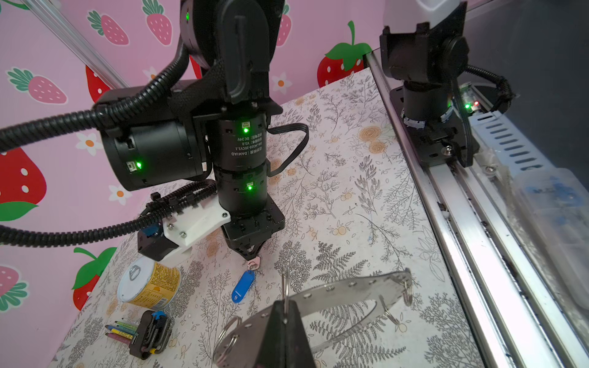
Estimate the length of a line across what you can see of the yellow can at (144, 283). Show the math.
Real size ≈ 9.7 cm
Endpoints: (122, 275), (175, 294)
Size in the image = sqrt((175 - 122)^2 + (294 - 275)^2) = 56 px
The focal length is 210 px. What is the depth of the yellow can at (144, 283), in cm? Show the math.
Depth = focal length * real size / size in the image = 210 * 9.7 / 56 = 36.4 cm
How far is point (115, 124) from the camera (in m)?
0.14
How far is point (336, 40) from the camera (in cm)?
53.7
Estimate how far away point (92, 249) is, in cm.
53.6
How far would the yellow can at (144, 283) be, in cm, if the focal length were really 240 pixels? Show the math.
Depth = focal length * real size / size in the image = 240 * 9.7 / 56 = 41.6 cm
